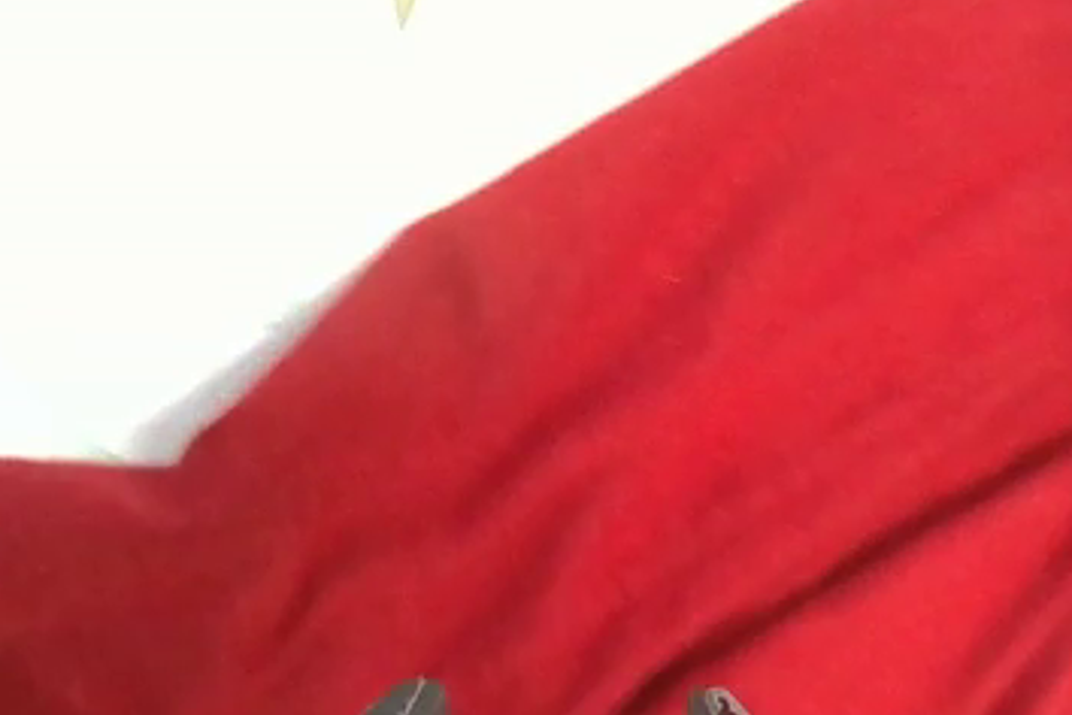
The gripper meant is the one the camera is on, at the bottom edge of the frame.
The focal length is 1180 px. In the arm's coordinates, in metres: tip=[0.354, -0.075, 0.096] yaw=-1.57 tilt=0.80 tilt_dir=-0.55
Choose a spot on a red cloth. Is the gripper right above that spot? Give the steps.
Red cloth: pixel (949, 383)
Spot straight below the gripper: (375, 578)
Offset right in the image: about 0.141 m
Offset up in the image: about 0.031 m
Image right, in the arm's axes = (cos(yaw), sin(yaw)) = (cos(-1.57), sin(-1.57)) = (0.001, -1.000)
Image up, in the arm's axes = (-sin(yaw), cos(yaw)) = (1.000, 0.001)
Move = offset right * image right + offset up * image up = 0.141 * (0.001, -1.000) + 0.031 * (1.000, 0.001) = (0.031, -0.141) m
New position = tip + move = (0.354, -0.075) + (0.031, -0.141) = (0.385, -0.216) m
Distance to move = sqrt(0.031^2 + (-0.141)^2) = 0.144 m
Lined up (within 0.02 m)? 0.144 >= 0.02, so no
